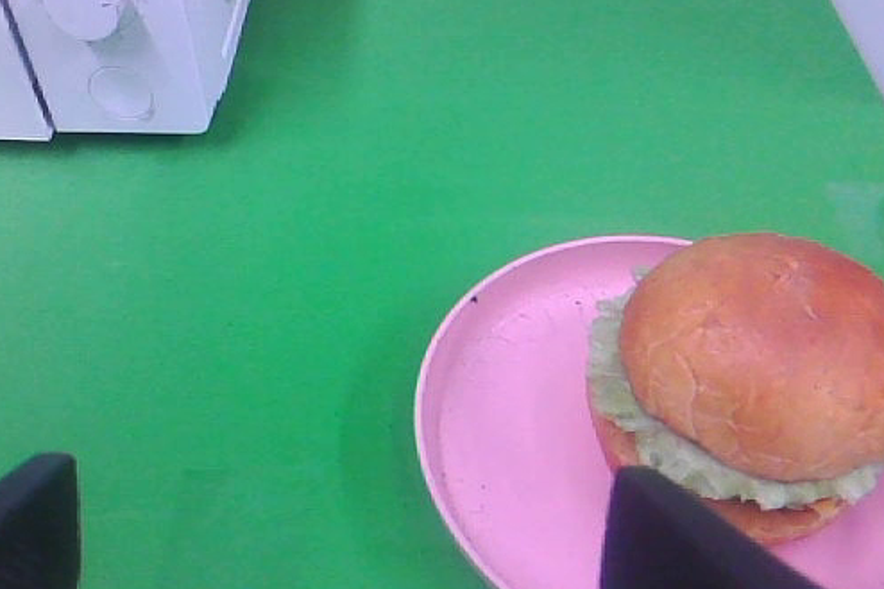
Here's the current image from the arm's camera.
| forward gap from the jaw tips along the tool axis to the burger at (759,376) | 0.17 metres |
| tool tip to the pink plate at (512,428) along axis | 0.25 metres |
| the pink plate at (512,428) lateral side relative to the gripper | right |
